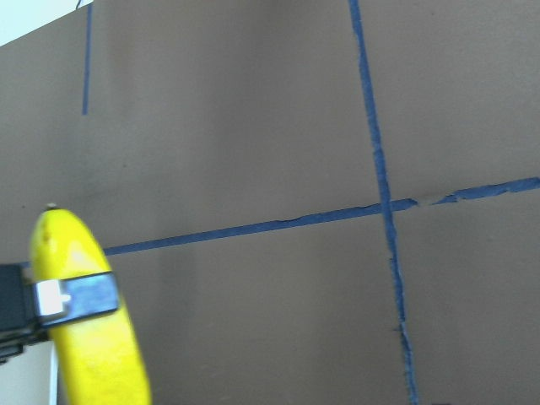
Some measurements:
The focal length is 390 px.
Say how far the point at (298, 318) is from the point at (138, 293). Measure in millimetres. No need to be exact. Answer: 204 mm
what depth is the point at (342, 139) at
Measure in millimetres. No need to be exact. Answer: 403 mm
The point at (116, 72): less than 290 mm from camera? Answer: no
Has the point at (138, 293) got more than 1000 mm of space between it and the camera? Answer: no
